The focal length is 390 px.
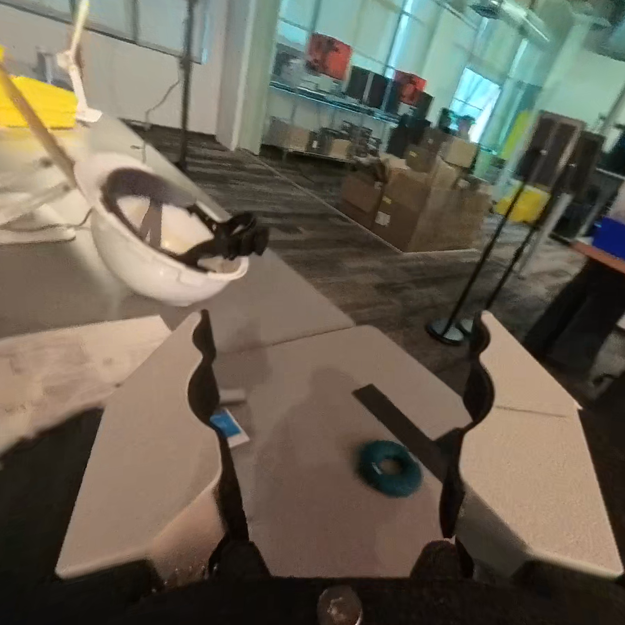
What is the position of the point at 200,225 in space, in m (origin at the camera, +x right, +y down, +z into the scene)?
(-0.199, -0.154, 0.748)

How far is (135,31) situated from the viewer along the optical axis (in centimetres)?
430.3

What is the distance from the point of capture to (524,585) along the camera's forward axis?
0.184 ft

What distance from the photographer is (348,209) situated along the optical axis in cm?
392.3

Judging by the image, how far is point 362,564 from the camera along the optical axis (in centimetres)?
35.3

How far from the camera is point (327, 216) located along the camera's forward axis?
12.423 ft

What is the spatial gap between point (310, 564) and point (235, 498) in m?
0.327

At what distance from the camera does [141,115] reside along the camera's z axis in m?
4.665

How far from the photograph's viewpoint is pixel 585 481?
6.4 centimetres

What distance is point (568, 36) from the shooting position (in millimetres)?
4376

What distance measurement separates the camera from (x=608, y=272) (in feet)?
4.370

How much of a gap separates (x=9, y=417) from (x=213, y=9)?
17.604ft

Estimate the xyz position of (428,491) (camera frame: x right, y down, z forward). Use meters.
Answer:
(0.145, 0.223, 0.445)

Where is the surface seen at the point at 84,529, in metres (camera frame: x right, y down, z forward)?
(-0.037, 0.036, 0.064)

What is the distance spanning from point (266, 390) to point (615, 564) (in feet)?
1.642
